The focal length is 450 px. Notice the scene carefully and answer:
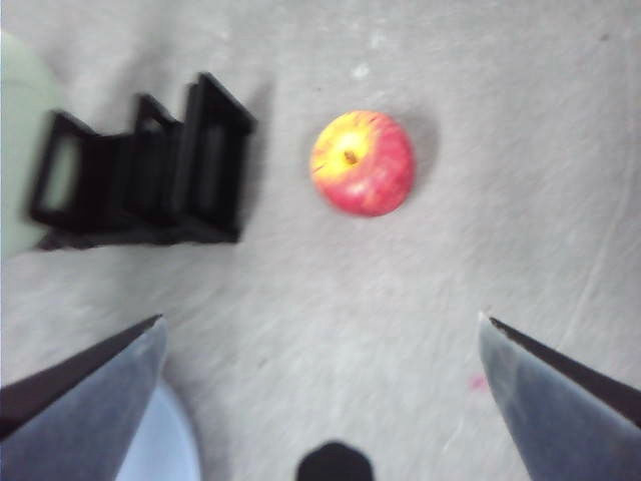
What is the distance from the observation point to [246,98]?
1.398 ft

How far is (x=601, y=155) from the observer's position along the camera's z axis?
0.31 metres

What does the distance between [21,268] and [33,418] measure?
47.5 cm

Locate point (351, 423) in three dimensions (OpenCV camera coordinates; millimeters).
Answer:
(16, 130, 319)

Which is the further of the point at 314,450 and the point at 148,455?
the point at 148,455

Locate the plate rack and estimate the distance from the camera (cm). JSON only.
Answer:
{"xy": [150, 170], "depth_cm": 40.4}

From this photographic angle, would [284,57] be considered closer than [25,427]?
No

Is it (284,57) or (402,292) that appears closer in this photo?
(402,292)

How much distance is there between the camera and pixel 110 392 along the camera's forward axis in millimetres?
97

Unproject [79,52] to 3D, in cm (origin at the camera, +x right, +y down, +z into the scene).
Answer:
(-29.3, -22.0, 53.4)

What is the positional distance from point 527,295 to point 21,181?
411mm

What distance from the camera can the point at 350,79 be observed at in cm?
39.2

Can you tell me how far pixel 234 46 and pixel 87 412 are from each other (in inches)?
16.79

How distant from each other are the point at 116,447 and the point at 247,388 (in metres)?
0.26

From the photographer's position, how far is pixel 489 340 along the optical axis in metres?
0.12

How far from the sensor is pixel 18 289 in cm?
46.1

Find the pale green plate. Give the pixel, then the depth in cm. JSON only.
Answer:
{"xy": [15, 150], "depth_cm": 37.7}

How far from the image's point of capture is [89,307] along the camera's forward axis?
42.4cm

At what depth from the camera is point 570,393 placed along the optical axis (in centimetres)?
9.2
